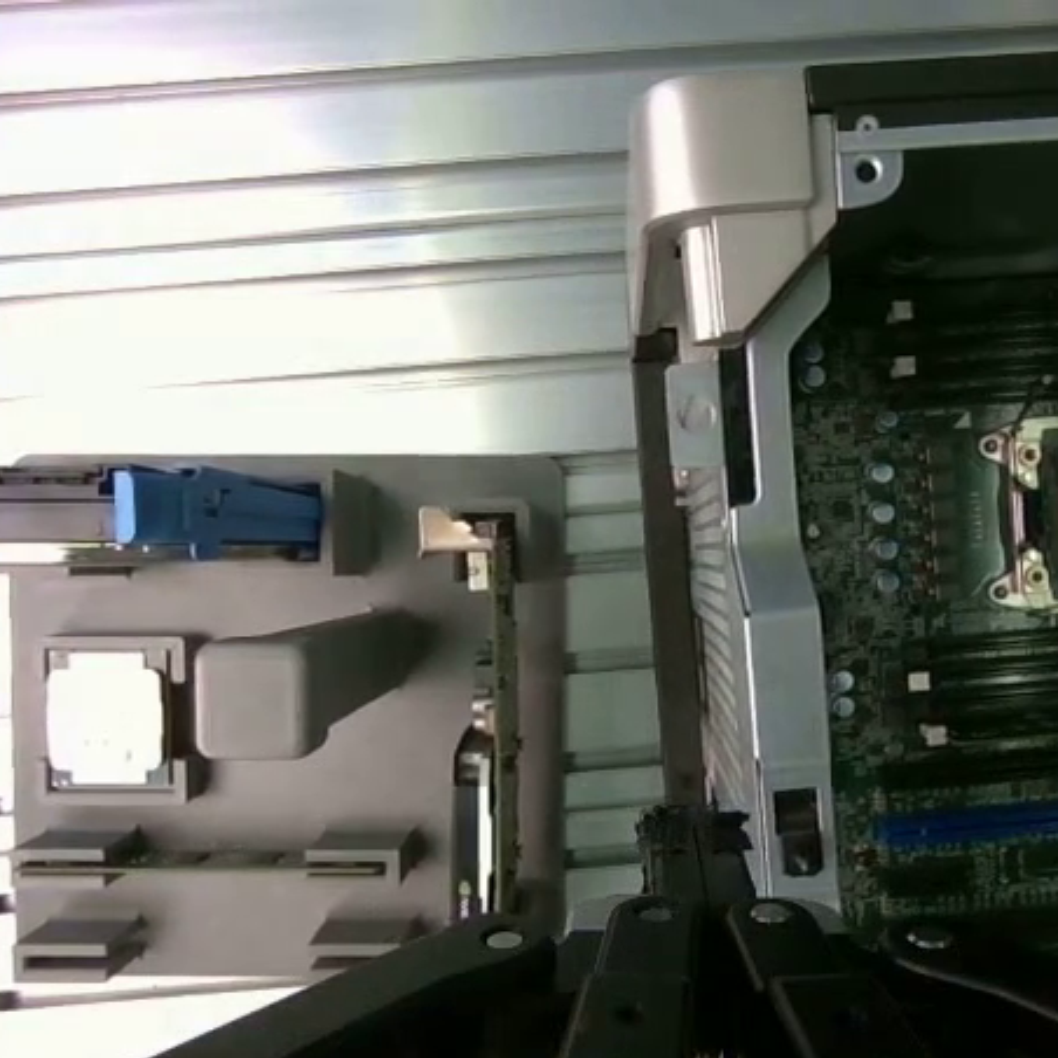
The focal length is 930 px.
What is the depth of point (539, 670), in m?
0.367
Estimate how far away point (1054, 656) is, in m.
0.352
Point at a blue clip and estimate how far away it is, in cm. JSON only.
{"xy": [200, 509], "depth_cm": 23.0}
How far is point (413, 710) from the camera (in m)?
0.365
